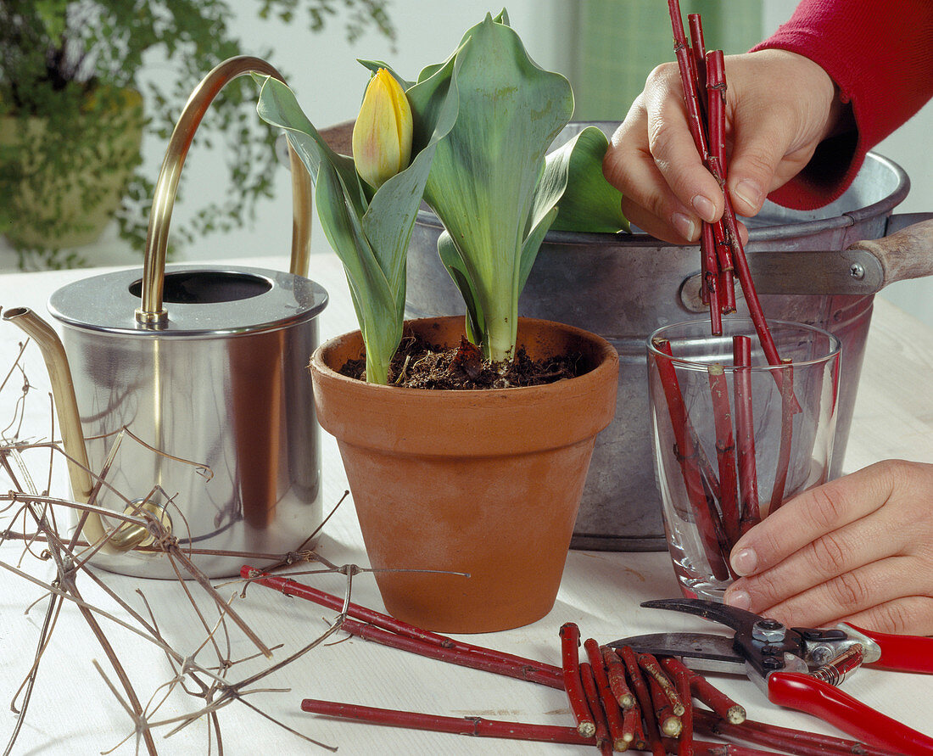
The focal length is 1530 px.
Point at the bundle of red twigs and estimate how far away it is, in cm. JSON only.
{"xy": [590, 692], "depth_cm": 59.2}
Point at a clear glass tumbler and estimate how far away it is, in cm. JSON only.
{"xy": [734, 435], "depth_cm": 64.3}
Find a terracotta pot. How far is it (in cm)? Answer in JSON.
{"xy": [467, 477], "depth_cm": 62.5}
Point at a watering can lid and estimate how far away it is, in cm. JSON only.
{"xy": [192, 302], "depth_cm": 75.5}
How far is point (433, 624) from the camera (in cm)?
66.2
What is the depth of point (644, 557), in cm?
73.7
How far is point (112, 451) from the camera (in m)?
0.678
